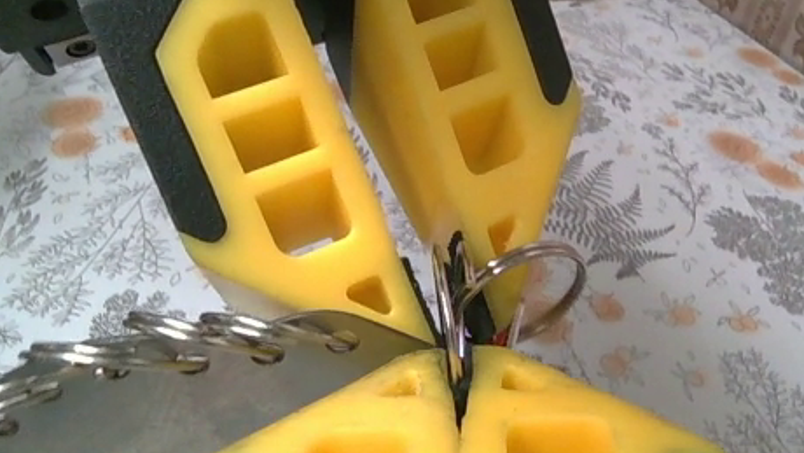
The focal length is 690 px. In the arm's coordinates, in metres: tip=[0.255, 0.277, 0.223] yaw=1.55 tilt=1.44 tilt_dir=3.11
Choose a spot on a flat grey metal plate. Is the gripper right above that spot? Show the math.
Flat grey metal plate: pixel (114, 424)
Where the gripper would land: (457, 385)
Offset right in the image ≈ -0.051 m
Offset up in the image ≈ 0.003 m
Image right, in the arm's axes = (cos(yaw), sin(yaw)) = (cos(1.55), sin(1.55)) = (0.021, 1.000)
Image up, in the arm's axes = (-sin(yaw), cos(yaw)) = (-1.000, 0.021)
Move = offset right × image right + offset up × image up = -0.051 × (0.021, 1.000) + 0.003 × (-1.000, 0.021) = (-0.004, -0.051) m
Target = tip + move = (0.255, 0.277) + (-0.004, -0.051) = (0.251, 0.226) m
Distance to move = √((-0.004)² + (-0.051)²) = 0.051 m
Lined up (within 0.02 m)? 0.051 ≥ 0.02, so no
